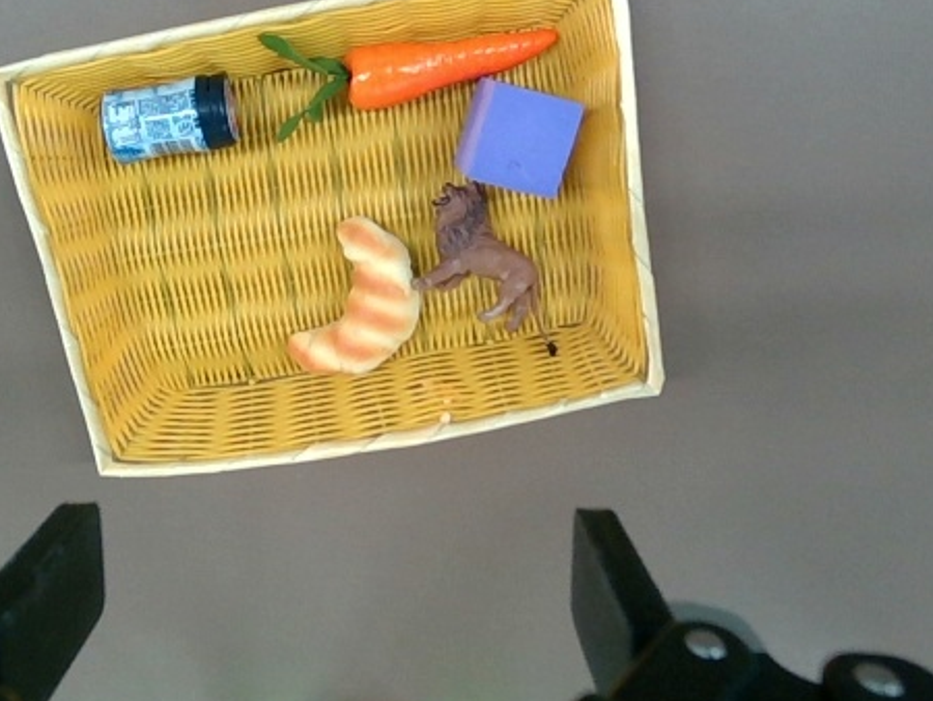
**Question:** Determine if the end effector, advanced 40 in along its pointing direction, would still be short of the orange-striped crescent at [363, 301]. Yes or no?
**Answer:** No.

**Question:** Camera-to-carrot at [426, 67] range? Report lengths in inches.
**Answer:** 20.3

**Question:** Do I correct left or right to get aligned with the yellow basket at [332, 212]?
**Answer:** left

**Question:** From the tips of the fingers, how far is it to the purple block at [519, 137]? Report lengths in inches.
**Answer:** 14.3

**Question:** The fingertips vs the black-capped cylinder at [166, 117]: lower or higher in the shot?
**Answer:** Lower.

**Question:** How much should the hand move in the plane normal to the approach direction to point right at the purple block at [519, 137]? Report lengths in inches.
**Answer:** right: 3.5 / up: 3.2

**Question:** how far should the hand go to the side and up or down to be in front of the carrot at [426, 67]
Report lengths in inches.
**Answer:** right: 1.2 / up: 5.0

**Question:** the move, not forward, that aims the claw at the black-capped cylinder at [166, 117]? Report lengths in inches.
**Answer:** left: 5.1 / up: 3.7

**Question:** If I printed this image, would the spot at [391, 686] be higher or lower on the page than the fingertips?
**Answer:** Lower.

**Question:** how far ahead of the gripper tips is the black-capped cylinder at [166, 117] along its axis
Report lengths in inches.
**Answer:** 13.8

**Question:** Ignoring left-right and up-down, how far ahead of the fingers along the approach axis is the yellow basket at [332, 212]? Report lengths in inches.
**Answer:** 16.1

